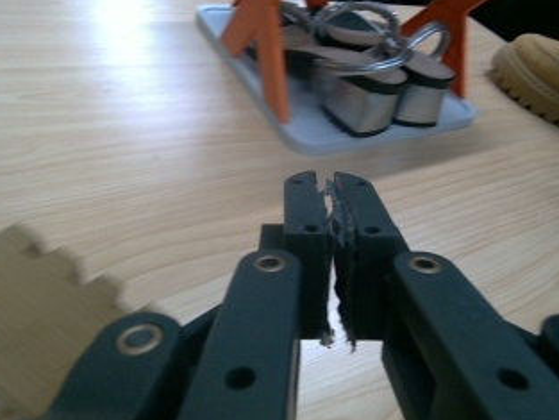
[request] the depth at the point at column 327, row 152? Round it. Reply in plain English.
[reply] The camera's distance to the point at column 327, row 152 comes out to 33 cm.
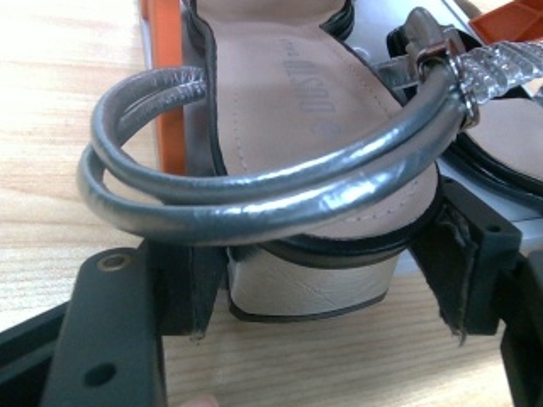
[request] the depth at the point at column 248, row 251? Round it. Reply in plain English.
[reply] The camera's distance to the point at column 248, row 251 comes out to 8 cm.
